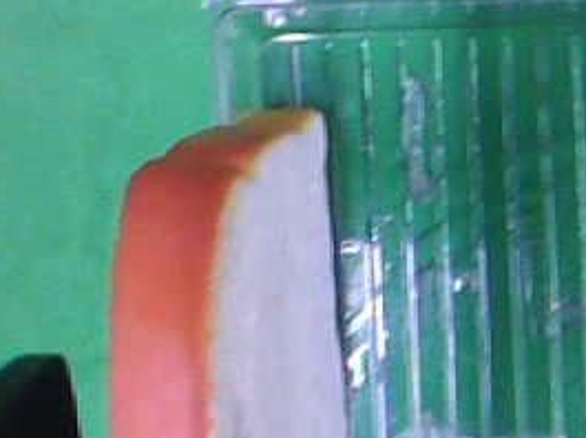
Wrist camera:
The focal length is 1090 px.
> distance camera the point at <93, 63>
Around 33.9 centimeters.
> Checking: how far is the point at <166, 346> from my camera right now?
Roughly 20.7 centimeters from the viewpoint.
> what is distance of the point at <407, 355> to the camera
Roughly 34.0 centimeters from the viewpoint.
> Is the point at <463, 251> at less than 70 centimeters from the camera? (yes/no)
yes
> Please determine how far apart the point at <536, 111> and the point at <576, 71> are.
About 1.7 centimeters, straight-line.
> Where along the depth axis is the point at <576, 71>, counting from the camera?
32.4 centimeters.
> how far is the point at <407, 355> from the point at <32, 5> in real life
About 15.7 centimeters apart.
